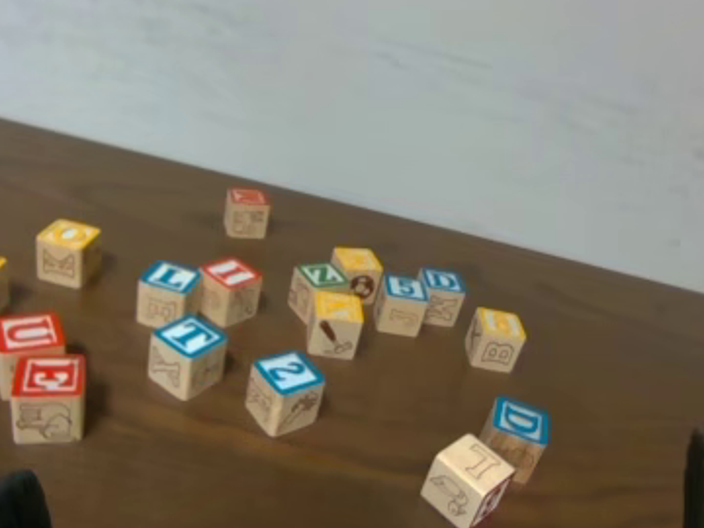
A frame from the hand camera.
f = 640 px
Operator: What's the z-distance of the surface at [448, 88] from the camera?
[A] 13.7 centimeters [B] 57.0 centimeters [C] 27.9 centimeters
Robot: B
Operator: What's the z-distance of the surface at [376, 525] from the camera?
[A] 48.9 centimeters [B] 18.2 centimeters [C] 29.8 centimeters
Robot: C
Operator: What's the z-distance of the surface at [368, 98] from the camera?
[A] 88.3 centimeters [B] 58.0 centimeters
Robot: B
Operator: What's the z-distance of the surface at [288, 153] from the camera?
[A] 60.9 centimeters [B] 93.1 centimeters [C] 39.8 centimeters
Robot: A
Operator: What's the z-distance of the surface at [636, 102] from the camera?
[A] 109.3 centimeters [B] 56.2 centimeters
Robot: B
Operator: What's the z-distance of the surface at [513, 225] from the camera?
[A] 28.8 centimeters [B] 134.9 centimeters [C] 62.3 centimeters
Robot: C
